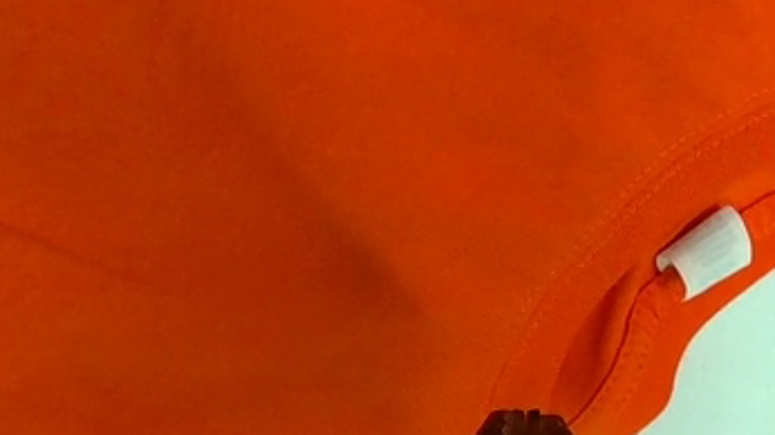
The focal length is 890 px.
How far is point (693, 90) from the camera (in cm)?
22.6
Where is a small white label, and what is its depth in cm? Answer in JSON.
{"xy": [717, 250], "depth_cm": 25.1}
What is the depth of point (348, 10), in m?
0.177
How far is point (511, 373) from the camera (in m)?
0.246
